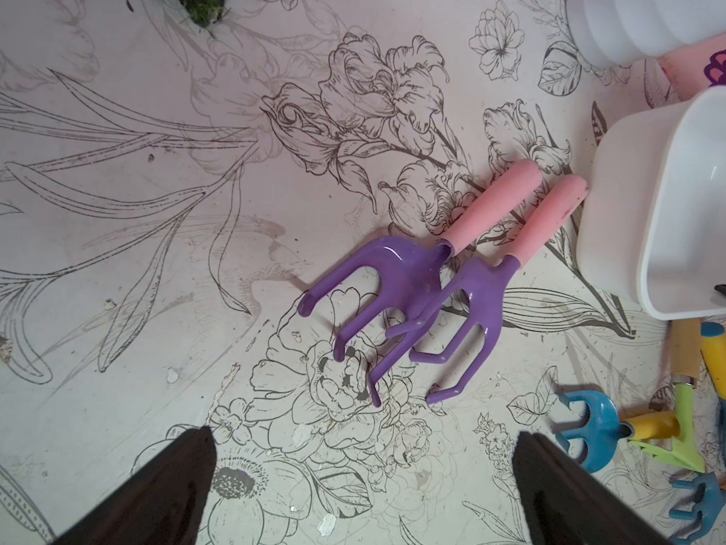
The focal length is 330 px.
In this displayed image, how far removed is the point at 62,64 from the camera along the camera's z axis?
155 mm

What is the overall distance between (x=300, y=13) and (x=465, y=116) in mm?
134

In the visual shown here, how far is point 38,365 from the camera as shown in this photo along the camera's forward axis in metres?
0.152

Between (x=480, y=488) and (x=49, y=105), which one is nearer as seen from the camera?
(x=49, y=105)

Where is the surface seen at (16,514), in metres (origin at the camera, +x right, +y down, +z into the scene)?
(-0.154, 0.101, 0.150)

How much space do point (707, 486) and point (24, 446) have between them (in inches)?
24.75

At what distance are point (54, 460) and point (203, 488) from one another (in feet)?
0.388

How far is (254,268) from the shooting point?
0.624ft

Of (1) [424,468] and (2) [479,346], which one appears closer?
(1) [424,468]

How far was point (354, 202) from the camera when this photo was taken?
0.215 meters

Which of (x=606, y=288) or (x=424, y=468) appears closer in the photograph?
(x=424, y=468)

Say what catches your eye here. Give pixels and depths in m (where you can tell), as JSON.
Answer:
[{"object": "storage box", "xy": [703, 215]}, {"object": "rake", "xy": [679, 433], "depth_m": 0.323}]

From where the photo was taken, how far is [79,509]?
159mm

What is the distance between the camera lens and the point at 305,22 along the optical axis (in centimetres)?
20.1

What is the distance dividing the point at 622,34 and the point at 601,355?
10.58 inches

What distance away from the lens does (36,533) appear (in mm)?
153

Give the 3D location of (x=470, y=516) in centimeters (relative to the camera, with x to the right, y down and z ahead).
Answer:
(8.1, 17.3, 25.1)

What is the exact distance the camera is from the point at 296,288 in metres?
0.200
